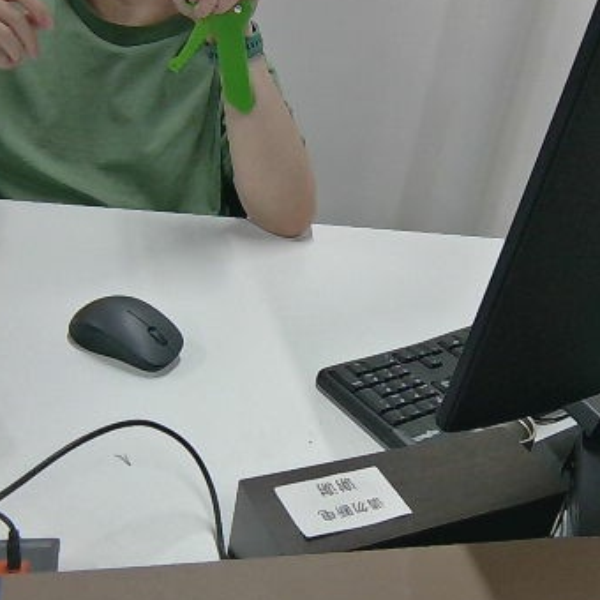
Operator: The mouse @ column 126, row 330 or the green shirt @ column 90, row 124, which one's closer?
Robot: mouse
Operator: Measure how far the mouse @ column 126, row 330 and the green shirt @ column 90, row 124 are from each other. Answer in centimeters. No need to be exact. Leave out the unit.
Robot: 40
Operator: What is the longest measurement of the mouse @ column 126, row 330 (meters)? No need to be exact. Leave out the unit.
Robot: 0.10
